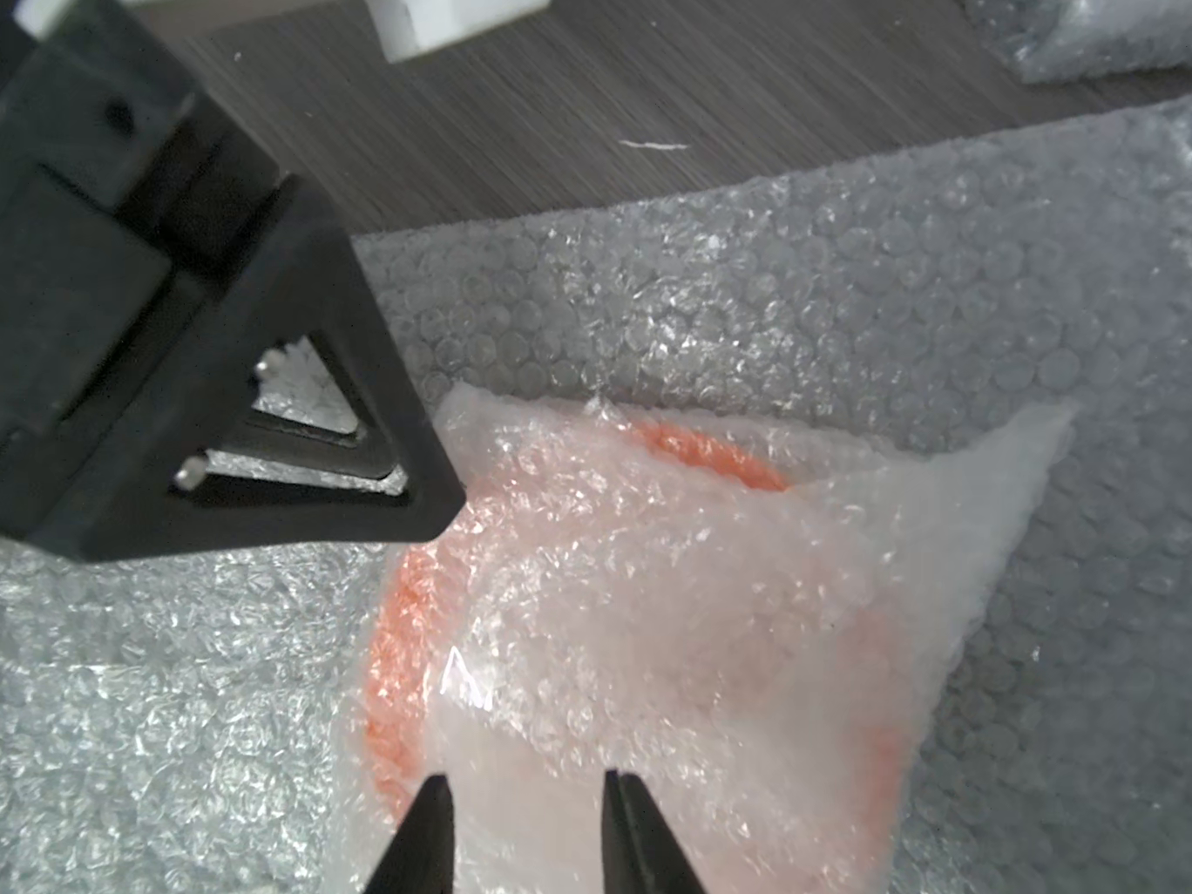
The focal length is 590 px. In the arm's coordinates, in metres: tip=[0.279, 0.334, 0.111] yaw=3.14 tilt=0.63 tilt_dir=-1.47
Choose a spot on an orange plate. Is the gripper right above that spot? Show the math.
Orange plate: pixel (402, 592)
Where the gripper would land: (574, 702)
Gap right in the picture ≈ -0.050 m
Gap up in the picture ≈ 0.027 m
Picture right, in the arm's axes = (cos(yaw), sin(yaw)) = (cos(3.14), sin(3.14)) = (-1.000, 0.002)
Picture up, in the arm's axes = (-sin(yaw), cos(yaw)) = (-0.002, -1.000)
Move = gap right × picture right + gap up × picture up = -0.050 × (-1.000, 0.002) + 0.027 × (-0.002, -1.000) = (0.050, -0.027) m
Goal = tip + move = (0.279, 0.334) + (0.050, -0.027) = (0.329, 0.307) m
Length of the move = √(0.050² + (-0.027)²) = 0.057 m
Lined up (within 0.02 m)? 0.057 ≥ 0.02, so no
